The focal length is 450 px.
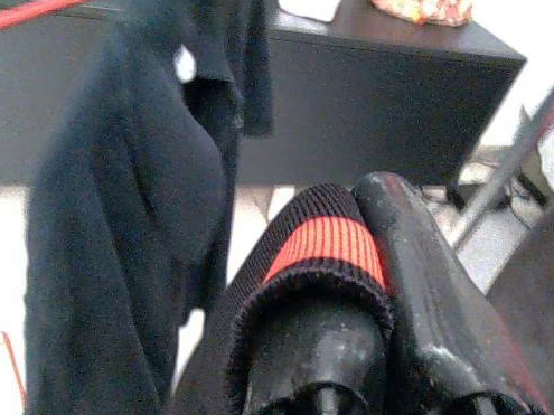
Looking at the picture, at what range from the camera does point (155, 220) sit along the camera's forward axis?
29.8cm

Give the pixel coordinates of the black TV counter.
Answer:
(368,87)

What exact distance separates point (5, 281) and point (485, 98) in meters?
1.00

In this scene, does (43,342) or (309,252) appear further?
(43,342)

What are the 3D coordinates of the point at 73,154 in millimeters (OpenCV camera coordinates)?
(-103, -27, 231)

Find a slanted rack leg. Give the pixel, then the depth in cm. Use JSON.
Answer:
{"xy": [550, 96], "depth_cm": 49.2}

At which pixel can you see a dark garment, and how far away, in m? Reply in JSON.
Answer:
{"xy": [135, 219], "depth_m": 0.287}

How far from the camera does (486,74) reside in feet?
2.81

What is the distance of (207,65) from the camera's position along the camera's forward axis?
0.31 m

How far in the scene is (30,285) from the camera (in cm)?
25.6

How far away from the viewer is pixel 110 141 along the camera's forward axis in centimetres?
24.7

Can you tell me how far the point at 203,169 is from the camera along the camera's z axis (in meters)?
0.29

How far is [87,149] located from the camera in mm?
237

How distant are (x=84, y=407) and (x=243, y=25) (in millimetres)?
314

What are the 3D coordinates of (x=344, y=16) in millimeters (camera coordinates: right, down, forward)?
(120, -340, 822)

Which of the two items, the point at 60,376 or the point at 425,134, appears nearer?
the point at 60,376

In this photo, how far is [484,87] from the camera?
34.32 inches

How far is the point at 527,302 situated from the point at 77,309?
2.293 ft

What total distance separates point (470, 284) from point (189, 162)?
0.23 meters

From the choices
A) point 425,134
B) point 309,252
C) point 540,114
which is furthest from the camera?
point 425,134
